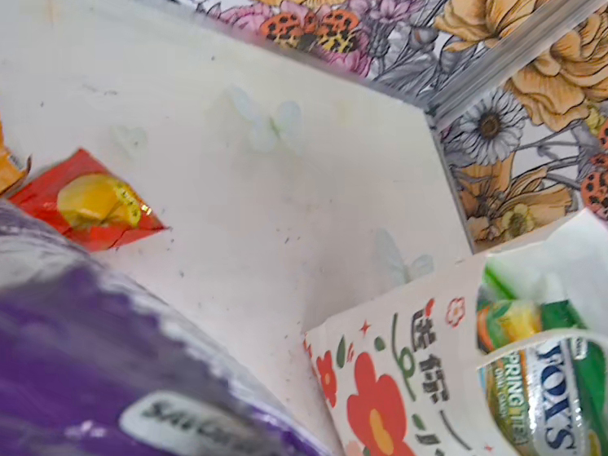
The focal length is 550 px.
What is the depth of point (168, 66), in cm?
59.1
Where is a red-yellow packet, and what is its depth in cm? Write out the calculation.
Position in the image: (77, 197)
Edge pixels: (43, 172), (130, 241)
Size in pixels = √((130 − 43)² + (241 − 172)²) = 111 px
Real size ≈ 8.4 cm
Depth = focal length × real size / size in pixels = 550 × 8.4 / 111 = 41.6 cm
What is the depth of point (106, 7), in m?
0.569
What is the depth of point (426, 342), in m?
0.350
